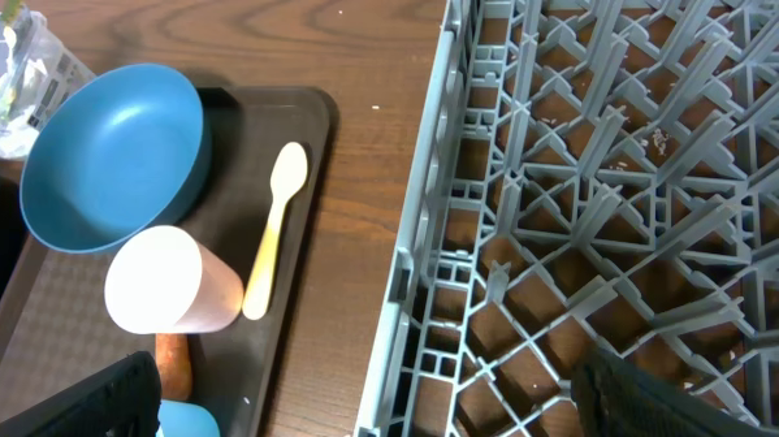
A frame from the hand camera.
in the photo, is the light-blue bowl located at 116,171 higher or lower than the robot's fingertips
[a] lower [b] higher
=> [b]
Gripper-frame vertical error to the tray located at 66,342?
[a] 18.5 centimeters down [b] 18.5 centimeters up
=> [a]
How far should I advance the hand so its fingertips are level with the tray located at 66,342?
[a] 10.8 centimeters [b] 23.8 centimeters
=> [b]
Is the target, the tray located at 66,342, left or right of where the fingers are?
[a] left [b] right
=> [a]
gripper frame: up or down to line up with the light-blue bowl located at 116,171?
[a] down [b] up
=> [a]
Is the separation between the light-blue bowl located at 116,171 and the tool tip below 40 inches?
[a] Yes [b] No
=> [a]
